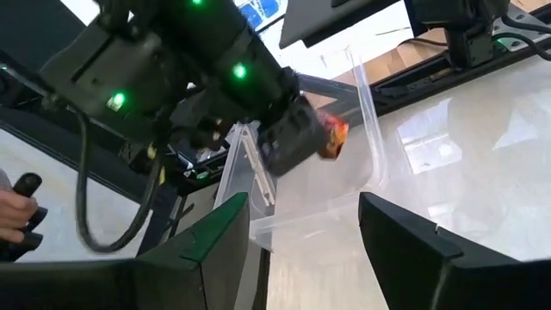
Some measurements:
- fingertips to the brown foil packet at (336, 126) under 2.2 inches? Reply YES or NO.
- NO
